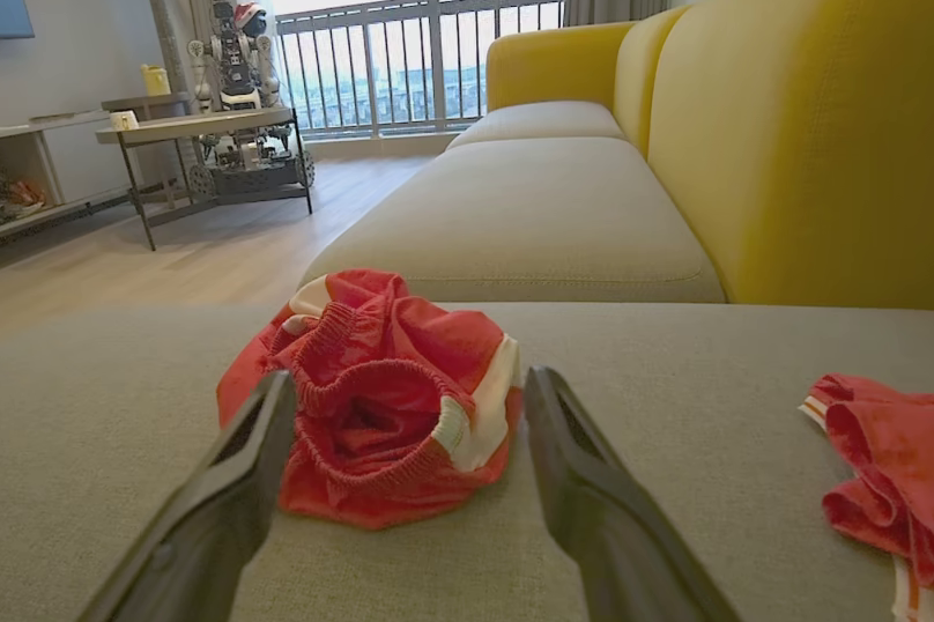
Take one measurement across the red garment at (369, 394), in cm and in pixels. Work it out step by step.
Actual size ~ 14.3 cm
Endpoints: (338, 519), (399, 276)
Size in pixels = sqrt((399 - 338)**2 + (519 - 276)**2) = 251 px
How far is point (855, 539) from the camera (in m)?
0.246
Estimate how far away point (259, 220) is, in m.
2.611
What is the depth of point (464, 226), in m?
0.845
